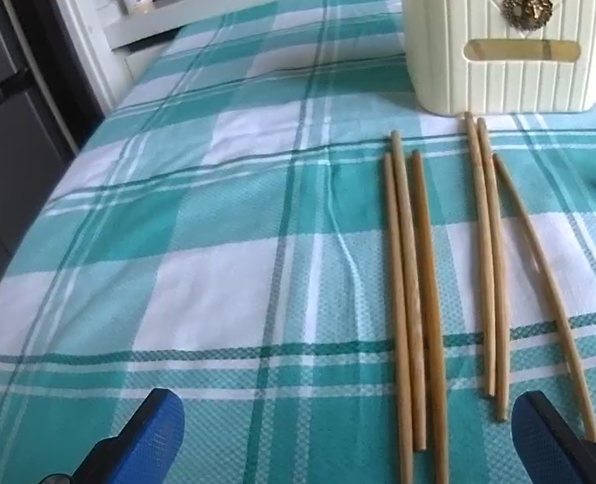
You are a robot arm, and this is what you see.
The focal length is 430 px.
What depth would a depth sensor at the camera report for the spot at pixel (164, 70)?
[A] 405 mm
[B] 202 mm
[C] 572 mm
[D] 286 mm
C
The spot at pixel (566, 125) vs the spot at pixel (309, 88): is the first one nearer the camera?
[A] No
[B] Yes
B
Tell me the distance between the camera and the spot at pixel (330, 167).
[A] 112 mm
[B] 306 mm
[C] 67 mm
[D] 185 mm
B
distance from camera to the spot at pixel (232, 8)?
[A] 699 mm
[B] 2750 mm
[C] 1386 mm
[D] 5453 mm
A
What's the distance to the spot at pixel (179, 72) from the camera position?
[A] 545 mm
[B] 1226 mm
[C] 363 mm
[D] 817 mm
A
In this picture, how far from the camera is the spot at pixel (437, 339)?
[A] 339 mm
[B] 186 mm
B
